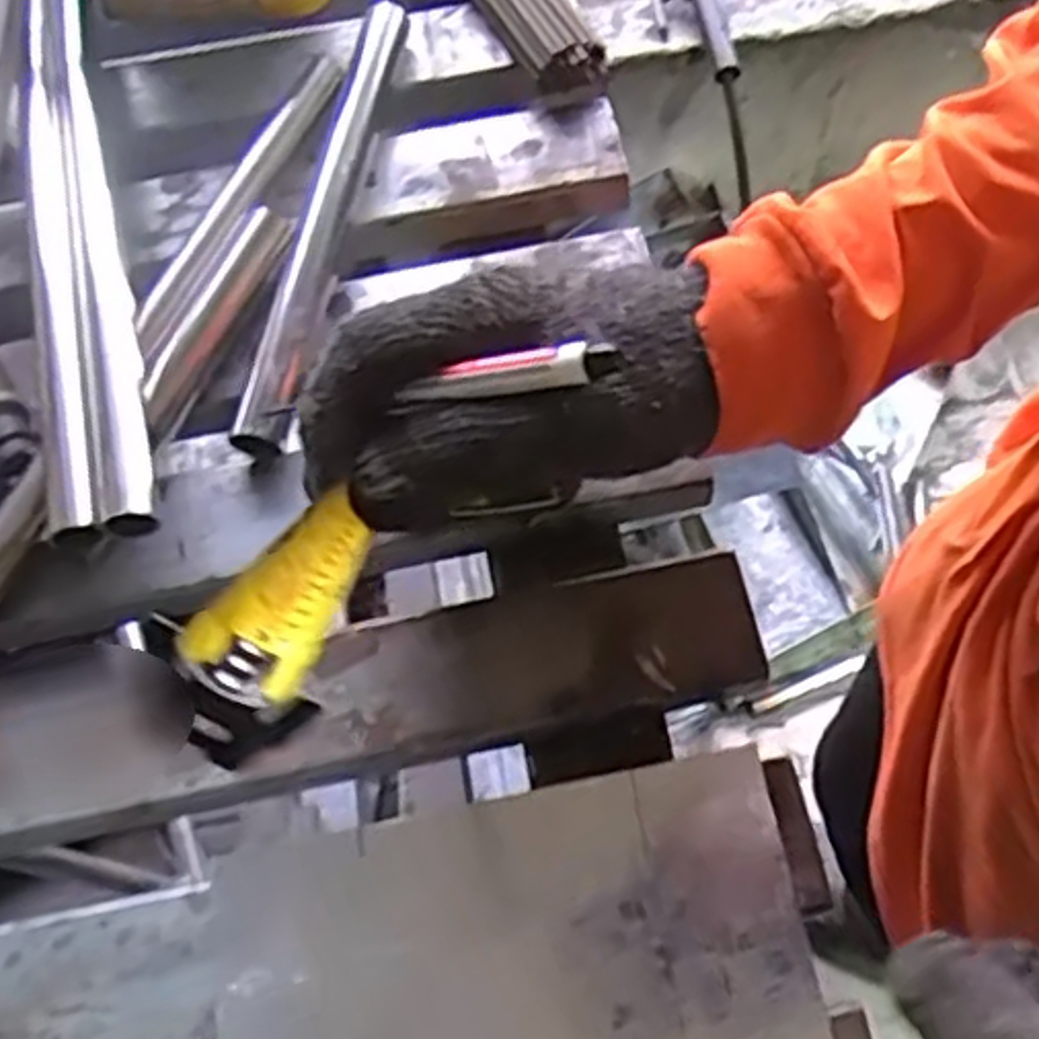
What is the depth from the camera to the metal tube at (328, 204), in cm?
50.1
